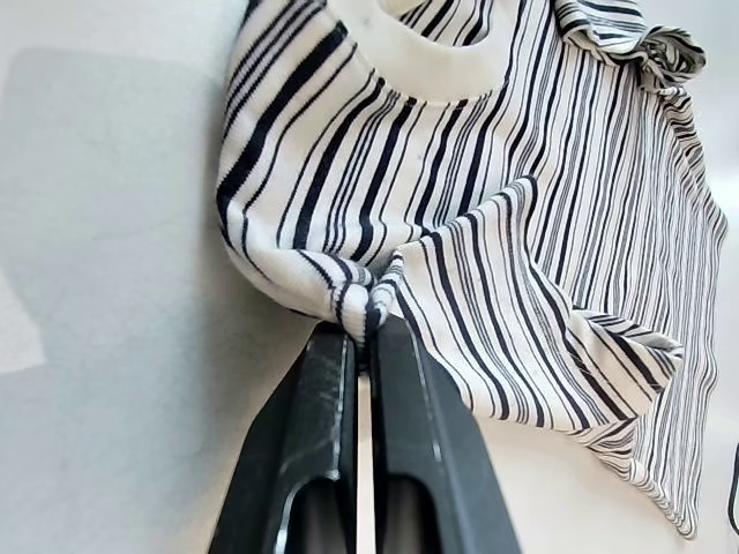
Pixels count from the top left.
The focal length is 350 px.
Q: What depth does the camera see the spot at x=142, y=46 at, in centimeters?
A: The camera is 8.3cm from the spot at x=142, y=46.
Q: Tell me the distance between the camera and the spot at x=82, y=488. Measure in centimeters.
A: The camera is 7.4cm from the spot at x=82, y=488.
Q: What's the distance from my viewpoint to the spot at x=110, y=331, in centimeters?
A: Looks like 7.8cm.
Q: Please report the distance between the lens and the spot at x=591, y=165. Measure in centimeters.
A: I'd estimate 20.0cm.
Q: What is the direct line distance between the spot at x=104, y=35 and the spot at x=82, y=488, in centimeters?
A: The distance is about 10.1cm.
